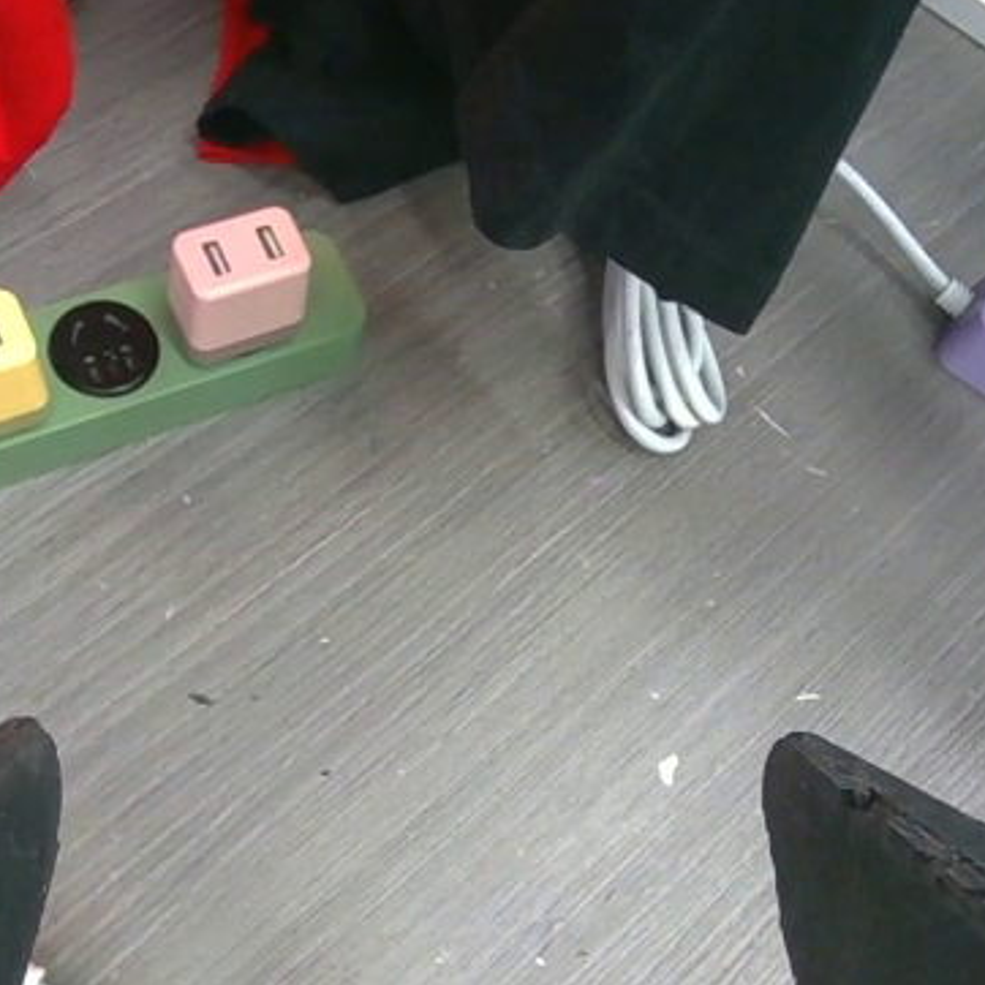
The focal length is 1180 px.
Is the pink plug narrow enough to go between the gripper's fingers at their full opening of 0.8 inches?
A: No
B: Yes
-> A
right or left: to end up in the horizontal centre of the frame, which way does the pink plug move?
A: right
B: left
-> A
